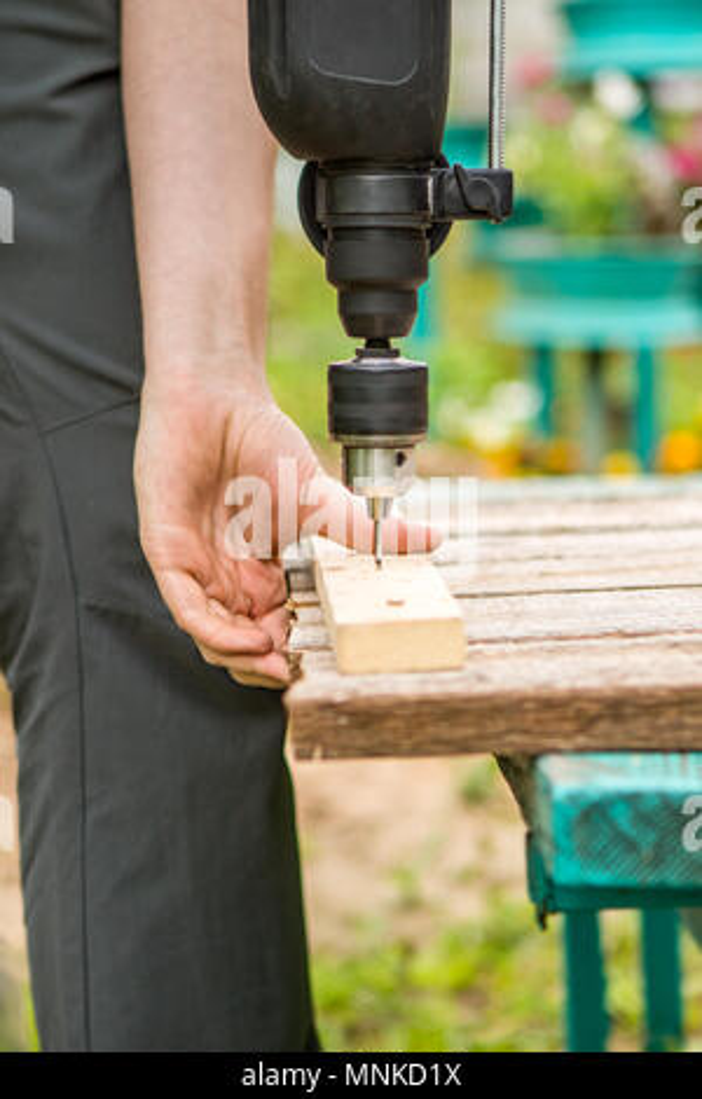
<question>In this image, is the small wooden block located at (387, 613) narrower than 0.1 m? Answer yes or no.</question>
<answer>yes</answer>
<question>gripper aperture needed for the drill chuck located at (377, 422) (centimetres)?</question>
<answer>The drill chuck located at (377, 422): about 3.6 cm.</answer>
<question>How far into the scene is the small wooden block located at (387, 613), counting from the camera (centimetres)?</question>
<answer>Estimated at 84.5 cm.</answer>
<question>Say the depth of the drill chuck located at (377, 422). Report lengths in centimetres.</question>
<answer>86.2 cm from the camera.</answer>
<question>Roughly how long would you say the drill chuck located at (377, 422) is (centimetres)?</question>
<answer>Approximately 6.4 cm.</answer>
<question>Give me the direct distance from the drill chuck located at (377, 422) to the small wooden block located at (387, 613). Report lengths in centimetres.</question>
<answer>About 7.3 cm.</answer>
